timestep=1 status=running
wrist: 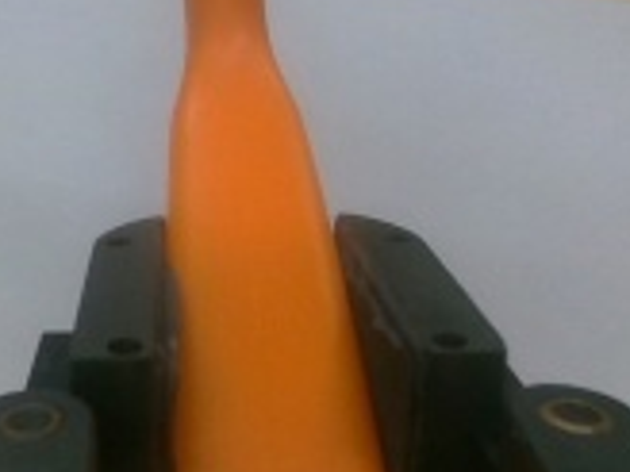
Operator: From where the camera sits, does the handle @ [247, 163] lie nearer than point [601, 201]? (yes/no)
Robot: Yes
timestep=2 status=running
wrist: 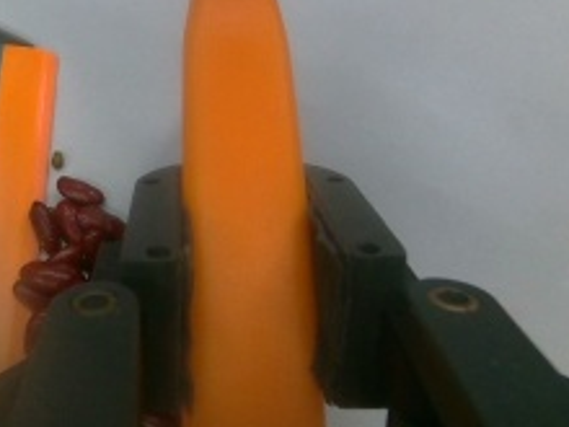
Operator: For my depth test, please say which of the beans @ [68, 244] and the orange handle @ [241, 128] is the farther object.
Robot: The beans
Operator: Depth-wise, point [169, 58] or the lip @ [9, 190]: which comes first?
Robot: The lip @ [9, 190]
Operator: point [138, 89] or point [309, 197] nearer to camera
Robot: Point [309, 197]
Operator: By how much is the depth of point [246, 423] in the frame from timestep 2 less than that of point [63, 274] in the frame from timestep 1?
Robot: 115 mm
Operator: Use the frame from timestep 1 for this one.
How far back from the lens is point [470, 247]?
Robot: 222 mm
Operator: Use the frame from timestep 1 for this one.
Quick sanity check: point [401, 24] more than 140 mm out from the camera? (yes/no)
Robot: Yes
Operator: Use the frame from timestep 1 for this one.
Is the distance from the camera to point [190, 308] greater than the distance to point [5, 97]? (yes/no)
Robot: No
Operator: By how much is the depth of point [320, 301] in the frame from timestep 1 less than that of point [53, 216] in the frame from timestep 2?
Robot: 61 mm
